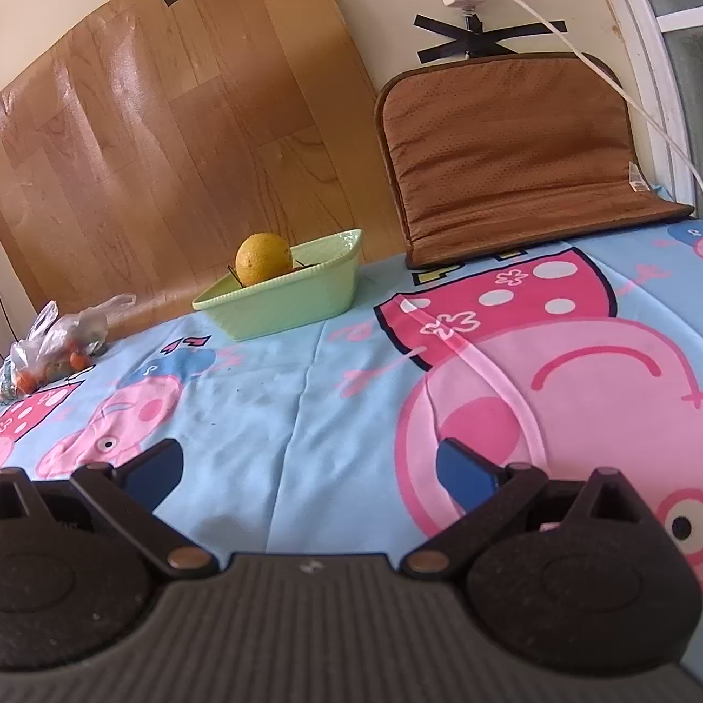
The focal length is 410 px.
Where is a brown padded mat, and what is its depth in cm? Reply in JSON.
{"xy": [518, 157], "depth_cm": 43.8}
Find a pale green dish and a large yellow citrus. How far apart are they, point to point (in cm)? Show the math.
Pale green dish: pixel (286, 311), depth ~ 37.4 cm
Large yellow citrus: pixel (264, 258), depth ~ 41.1 cm
Offset in the image plane ~ 6.4 cm
Depth offset = 41.1 - 37.4 = 3.7 cm
Total distance = sqrt(offset in the image plane**2 + depth offset**2) = sqrt(6.4**2 + 3.7**2) = 7.4 cm
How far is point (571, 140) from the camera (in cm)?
40.6
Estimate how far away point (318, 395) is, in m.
0.26
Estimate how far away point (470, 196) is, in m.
0.48
